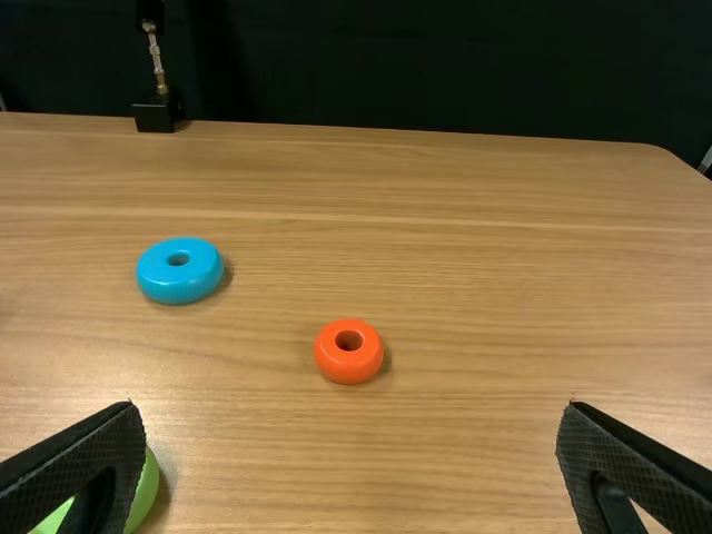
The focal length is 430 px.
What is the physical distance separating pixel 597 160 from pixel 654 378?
14.52 inches

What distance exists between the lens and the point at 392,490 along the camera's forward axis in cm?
21.8

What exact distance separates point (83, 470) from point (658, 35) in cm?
81.6

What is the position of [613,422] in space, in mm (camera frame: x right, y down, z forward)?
(49, 28, 79)

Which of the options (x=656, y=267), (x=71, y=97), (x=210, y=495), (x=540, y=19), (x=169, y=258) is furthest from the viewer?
(x=71, y=97)

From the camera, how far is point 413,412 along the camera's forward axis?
254 mm

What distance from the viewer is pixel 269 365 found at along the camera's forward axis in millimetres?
275

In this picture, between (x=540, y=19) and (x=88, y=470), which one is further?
(x=540, y=19)

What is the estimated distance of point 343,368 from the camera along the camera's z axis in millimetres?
255

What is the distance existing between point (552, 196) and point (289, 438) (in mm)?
389

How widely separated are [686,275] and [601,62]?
41.7cm

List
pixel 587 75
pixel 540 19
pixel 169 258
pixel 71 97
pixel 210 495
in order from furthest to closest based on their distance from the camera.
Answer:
1. pixel 71 97
2. pixel 587 75
3. pixel 540 19
4. pixel 169 258
5. pixel 210 495

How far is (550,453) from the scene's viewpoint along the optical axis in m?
0.24

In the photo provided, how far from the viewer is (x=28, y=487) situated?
0.06 meters

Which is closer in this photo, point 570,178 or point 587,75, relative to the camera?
point 570,178

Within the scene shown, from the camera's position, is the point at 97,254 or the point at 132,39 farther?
the point at 132,39

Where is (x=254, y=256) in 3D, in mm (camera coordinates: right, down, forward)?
(-79, -10, 361)

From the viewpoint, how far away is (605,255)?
15.40 inches

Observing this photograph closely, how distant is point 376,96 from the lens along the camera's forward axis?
68.4 centimetres

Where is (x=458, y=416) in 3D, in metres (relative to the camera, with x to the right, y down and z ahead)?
(0.065, 0.087, 0.253)

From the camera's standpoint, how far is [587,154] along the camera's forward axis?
57.3cm

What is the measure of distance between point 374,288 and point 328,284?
0.04 metres

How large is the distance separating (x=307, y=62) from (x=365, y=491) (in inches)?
24.43
